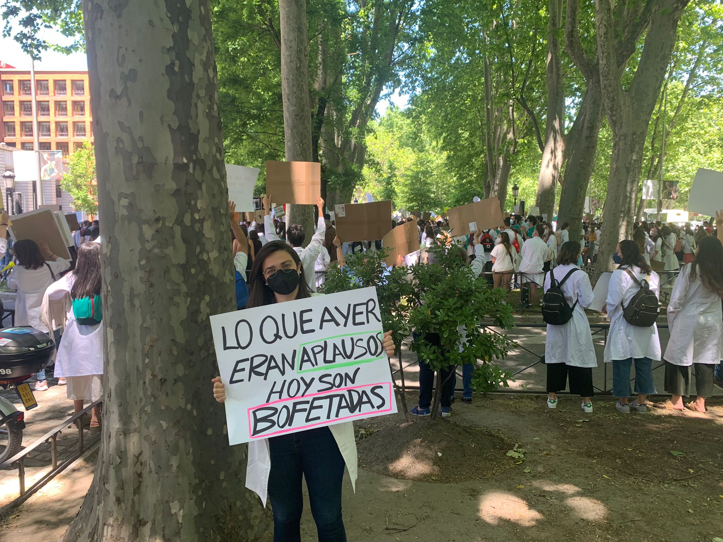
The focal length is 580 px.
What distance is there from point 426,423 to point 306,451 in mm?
2688

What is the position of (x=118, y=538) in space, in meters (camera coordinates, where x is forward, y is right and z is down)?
(2.79, -1.18, 1.30)

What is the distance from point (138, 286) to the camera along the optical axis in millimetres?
2664

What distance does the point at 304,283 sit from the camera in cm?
294

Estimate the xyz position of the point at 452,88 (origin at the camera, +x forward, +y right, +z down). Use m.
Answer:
(28.42, 4.48, -9.02)

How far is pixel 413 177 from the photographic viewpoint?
203 feet

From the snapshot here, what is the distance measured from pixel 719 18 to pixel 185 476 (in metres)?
21.2

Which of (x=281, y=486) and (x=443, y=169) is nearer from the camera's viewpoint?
(x=281, y=486)

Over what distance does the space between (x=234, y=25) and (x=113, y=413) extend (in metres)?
15.1

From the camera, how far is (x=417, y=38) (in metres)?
21.4

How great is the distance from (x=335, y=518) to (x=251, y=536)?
2.21 feet

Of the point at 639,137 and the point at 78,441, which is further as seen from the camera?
the point at 639,137

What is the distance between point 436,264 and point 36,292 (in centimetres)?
527

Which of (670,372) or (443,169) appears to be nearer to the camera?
(670,372)

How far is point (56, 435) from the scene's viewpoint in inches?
202

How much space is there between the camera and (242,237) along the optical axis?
19.8 feet

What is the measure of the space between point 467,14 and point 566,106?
976 centimetres

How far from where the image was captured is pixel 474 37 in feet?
75.6

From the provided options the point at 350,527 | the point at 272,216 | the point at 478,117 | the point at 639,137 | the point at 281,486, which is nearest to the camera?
the point at 281,486

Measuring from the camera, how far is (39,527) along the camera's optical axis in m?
3.88

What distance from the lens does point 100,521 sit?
2.86 m

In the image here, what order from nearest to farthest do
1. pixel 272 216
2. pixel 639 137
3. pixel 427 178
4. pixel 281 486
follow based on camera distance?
pixel 281 486 < pixel 272 216 < pixel 639 137 < pixel 427 178

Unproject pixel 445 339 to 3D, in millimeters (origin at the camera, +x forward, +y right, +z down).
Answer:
(4648, 678, 553)
